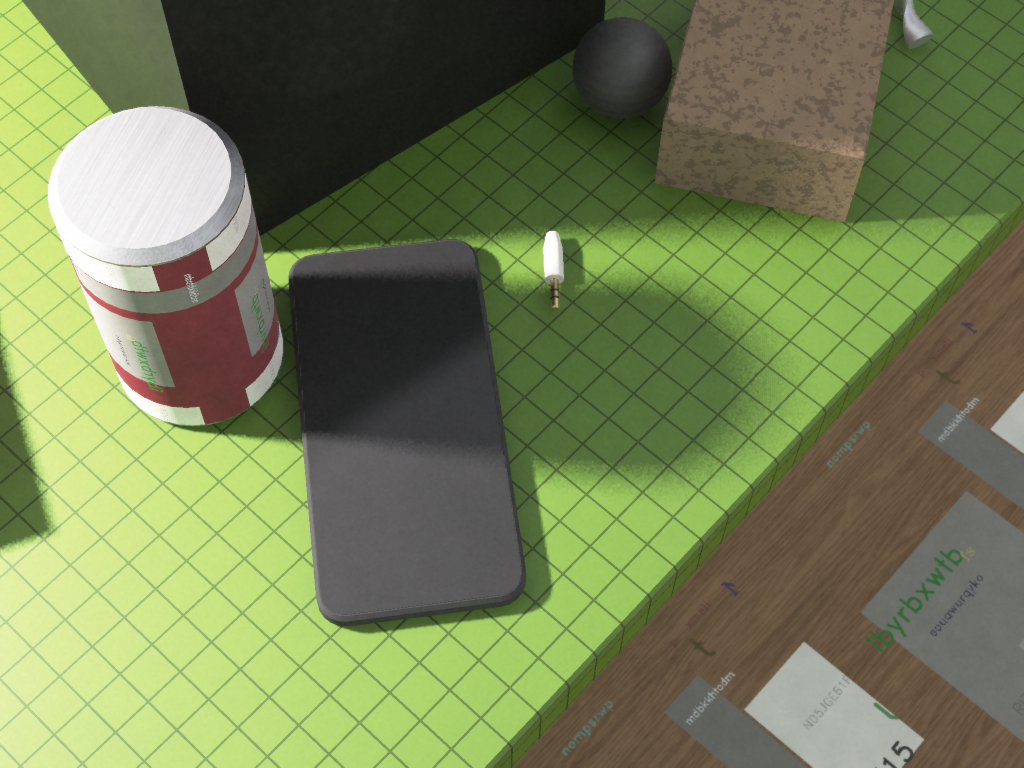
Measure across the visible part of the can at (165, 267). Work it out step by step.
True size: about 6.4 cm
Edges: (87, 299), (258, 231)
Size in the image = sqrt((258 - 87)^2 + (299 - 231)^2) = 184 px
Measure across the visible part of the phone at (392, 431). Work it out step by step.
True size: about 7.8 cm
Edges: (302, 443), (502, 418)
Size in the image = sqrt((502 - 302)^2 + (443 - 418)^2) = 202 px
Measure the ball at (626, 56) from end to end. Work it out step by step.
True size: about 4.1 cm
Edges: (600, 112), (644, 22)
Size in the image = sqrt((644 - 600)^2 + (112 - 22)^2) = 100 px
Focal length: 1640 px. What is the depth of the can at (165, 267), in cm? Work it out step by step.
Distance from the camera = focal length * true size / size in the image = 1640 * 6.4 / 184 = 57.0 cm
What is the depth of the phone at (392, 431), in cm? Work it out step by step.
Distance from the camera = focal length * true size / size in the image = 1640 * 7.8 / 202 = 63.3 cm
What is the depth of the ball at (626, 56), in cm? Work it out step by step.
Distance from the camera = focal length * true size / size in the image = 1640 * 4.1 / 100 = 67.2 cm
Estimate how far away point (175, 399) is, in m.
0.62
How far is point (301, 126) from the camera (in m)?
0.65
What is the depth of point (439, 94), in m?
0.69
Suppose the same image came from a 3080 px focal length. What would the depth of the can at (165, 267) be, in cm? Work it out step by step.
Distance from the camera = focal length * true size / size in the image = 3080 * 6.4 / 184 = 107.1 cm
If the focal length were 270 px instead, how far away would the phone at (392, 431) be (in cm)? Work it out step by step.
Distance from the camera = focal length * true size / size in the image = 270 * 7.8 / 202 = 10.4 cm
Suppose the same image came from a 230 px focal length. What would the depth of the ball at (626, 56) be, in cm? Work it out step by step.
Distance from the camera = focal length * true size / size in the image = 230 * 4.1 / 100 = 9.4 cm
